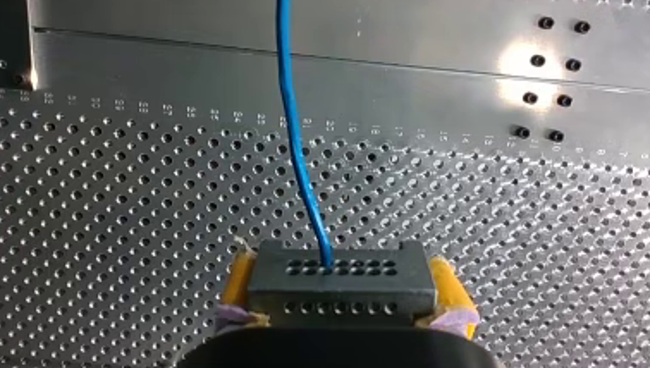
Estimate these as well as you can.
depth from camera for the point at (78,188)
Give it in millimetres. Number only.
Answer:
468
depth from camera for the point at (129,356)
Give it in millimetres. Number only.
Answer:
519
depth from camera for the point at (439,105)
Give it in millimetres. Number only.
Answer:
443
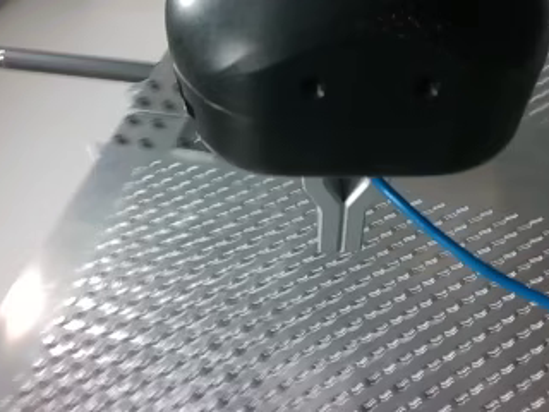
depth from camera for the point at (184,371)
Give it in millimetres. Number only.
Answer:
391
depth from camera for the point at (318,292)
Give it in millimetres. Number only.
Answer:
419
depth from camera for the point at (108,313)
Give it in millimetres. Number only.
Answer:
433
